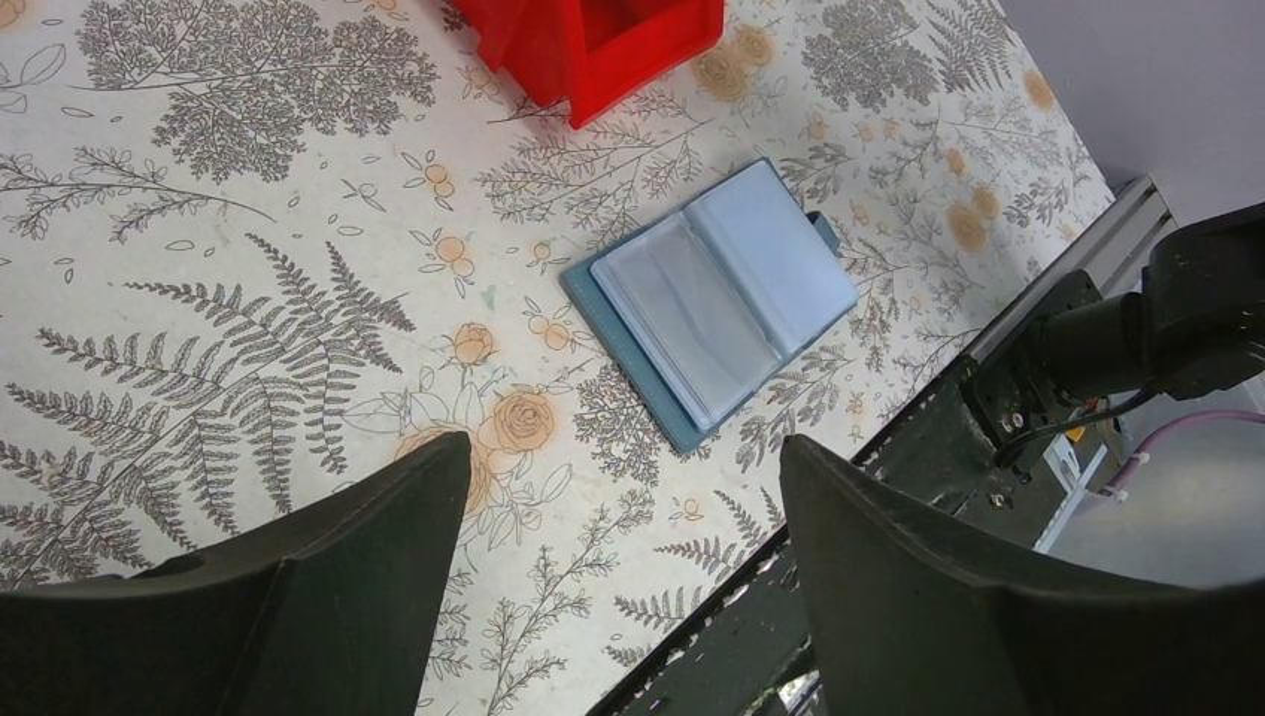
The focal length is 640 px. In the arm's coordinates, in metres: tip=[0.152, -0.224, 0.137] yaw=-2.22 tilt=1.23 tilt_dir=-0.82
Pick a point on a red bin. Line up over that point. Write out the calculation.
Red bin: pixel (582, 51)
Going straight down, the gripper lands at: (490, 500)
Gap right in the image ≈ 0.013 m
Gap up in the image ≈ 0.187 m
Image right, in the arm's axes = (cos(yaw), sin(yaw)) = (cos(-2.22), sin(-2.22)) = (-0.605, -0.797)
Image up, in the arm's axes = (-sin(yaw), cos(yaw)) = (0.797, -0.605)
Move = gap right * image right + gap up * image up = 0.013 * (-0.605, -0.797) + 0.187 * (0.797, -0.605) = (0.141, -0.123) m
New position = tip + move = (0.152, -0.224) + (0.141, -0.123) = (0.293, -0.347) m
Length of the move = sqrt(0.141^2 + (-0.123)^2) = 0.187 m
Lined up already (within 0.02 m)? 0.187 >= 0.02, so no
